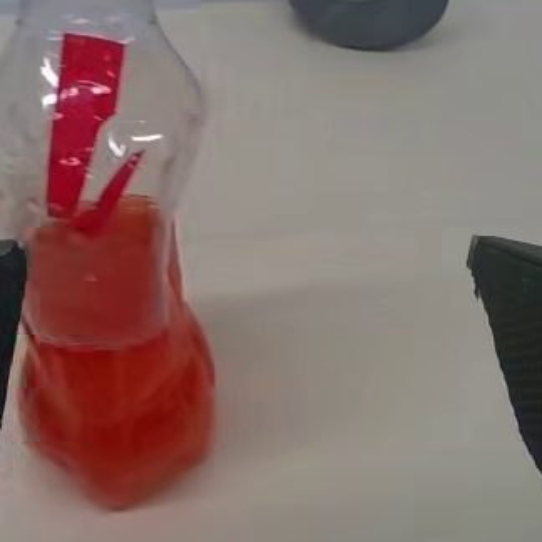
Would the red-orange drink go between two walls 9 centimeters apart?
yes
